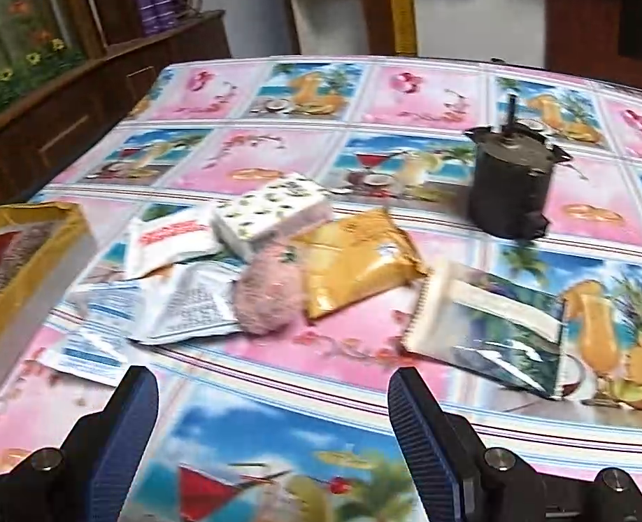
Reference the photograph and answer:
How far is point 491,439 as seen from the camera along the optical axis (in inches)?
6.98

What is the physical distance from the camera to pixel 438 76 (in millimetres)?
473

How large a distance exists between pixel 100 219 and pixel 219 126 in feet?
0.615

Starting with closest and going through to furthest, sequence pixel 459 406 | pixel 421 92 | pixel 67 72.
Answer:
pixel 459 406, pixel 421 92, pixel 67 72

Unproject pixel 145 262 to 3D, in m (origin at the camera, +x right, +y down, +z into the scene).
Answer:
(-0.126, 0.001, 0.291)

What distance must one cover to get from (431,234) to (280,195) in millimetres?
108

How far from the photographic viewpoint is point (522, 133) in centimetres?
27.6

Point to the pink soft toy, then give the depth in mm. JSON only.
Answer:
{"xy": [271, 294], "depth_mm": 221}

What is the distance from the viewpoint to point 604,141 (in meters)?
0.367

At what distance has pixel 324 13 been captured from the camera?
4.547ft

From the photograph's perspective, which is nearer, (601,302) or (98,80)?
(601,302)

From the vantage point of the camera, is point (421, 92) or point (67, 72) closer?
point (421, 92)

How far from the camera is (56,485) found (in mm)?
62

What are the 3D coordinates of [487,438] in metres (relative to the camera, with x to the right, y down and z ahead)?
(0.079, 0.081, 0.178)

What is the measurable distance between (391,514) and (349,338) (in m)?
0.100

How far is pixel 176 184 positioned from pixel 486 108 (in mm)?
334

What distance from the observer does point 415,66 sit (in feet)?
1.610

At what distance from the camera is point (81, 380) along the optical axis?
0.738 feet
